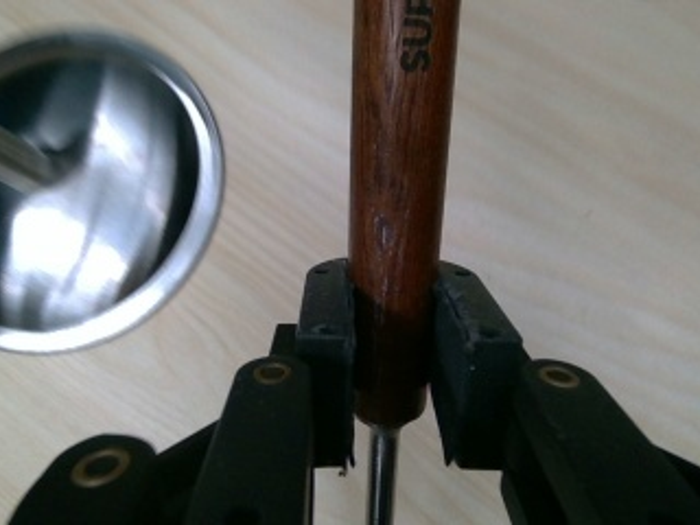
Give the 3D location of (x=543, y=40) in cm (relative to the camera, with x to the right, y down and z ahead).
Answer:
(8.4, -9.6, 20.6)

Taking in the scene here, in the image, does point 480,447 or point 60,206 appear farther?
point 60,206

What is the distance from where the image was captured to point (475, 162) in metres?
0.199

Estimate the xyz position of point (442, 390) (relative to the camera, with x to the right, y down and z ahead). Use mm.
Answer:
(16, 22, 83)

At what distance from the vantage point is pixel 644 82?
7.92 inches

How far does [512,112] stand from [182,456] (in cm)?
18.8

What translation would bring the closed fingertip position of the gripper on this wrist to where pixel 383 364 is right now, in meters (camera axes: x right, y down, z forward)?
(0.000, 0.012, -0.024)

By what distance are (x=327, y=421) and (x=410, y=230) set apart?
0.034 metres

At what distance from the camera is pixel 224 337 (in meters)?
0.192

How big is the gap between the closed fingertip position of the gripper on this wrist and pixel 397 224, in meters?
0.034

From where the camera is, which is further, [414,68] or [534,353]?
[534,353]

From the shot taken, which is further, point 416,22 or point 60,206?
point 60,206

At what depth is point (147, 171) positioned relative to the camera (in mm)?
198

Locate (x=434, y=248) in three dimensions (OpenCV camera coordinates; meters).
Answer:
(0.015, -0.003, 0.085)

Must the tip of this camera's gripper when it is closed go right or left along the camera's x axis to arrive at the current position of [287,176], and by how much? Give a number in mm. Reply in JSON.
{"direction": "left", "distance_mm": 33}

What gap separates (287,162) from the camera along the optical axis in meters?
0.202

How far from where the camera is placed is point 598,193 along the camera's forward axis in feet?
0.639

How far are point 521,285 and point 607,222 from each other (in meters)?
0.044

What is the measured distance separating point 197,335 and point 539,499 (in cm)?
15.4

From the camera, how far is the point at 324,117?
20.4cm

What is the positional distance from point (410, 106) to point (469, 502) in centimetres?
15.9

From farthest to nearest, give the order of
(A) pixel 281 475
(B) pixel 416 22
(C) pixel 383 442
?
(C) pixel 383 442, (B) pixel 416 22, (A) pixel 281 475

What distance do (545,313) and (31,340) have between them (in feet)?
0.686

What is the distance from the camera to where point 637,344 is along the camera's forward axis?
18.5cm

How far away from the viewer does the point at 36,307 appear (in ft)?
0.634

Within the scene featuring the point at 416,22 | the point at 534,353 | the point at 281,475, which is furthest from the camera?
the point at 534,353

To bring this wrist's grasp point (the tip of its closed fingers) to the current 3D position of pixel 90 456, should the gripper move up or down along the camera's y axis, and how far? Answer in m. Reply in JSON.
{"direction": "down", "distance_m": 0.016}
